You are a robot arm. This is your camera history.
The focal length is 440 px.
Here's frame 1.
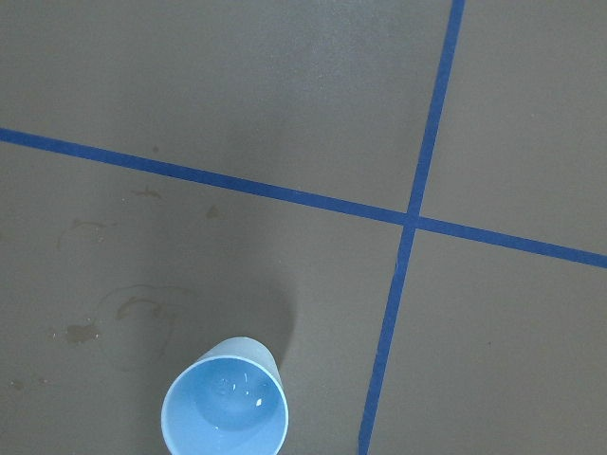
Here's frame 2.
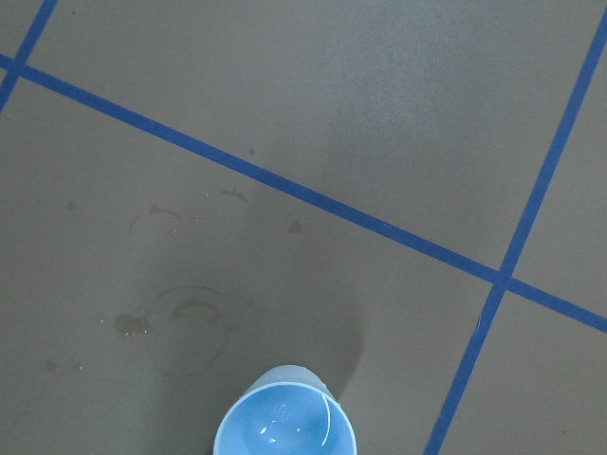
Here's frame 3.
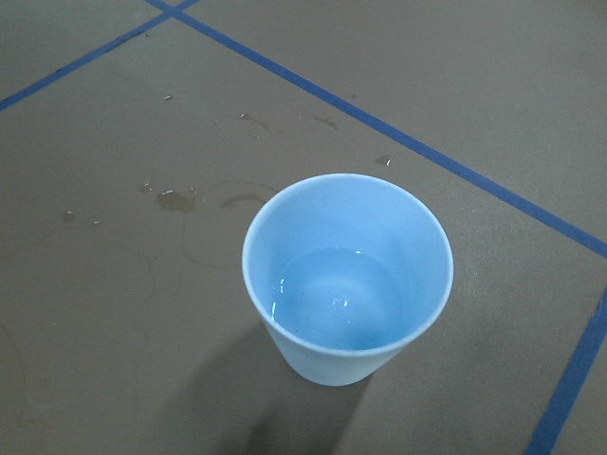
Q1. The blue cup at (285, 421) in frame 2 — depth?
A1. 30.6 cm.

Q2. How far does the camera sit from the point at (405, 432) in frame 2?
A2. 31.6 cm.

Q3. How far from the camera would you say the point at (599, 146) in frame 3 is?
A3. 30.6 cm.

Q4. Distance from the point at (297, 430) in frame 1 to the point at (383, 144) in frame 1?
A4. 23.9 cm.

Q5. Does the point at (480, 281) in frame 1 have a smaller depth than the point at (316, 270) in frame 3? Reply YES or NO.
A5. NO.

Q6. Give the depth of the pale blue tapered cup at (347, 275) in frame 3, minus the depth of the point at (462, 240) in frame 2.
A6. -9.8 cm.

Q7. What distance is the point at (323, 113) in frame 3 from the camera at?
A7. 32.1 cm.

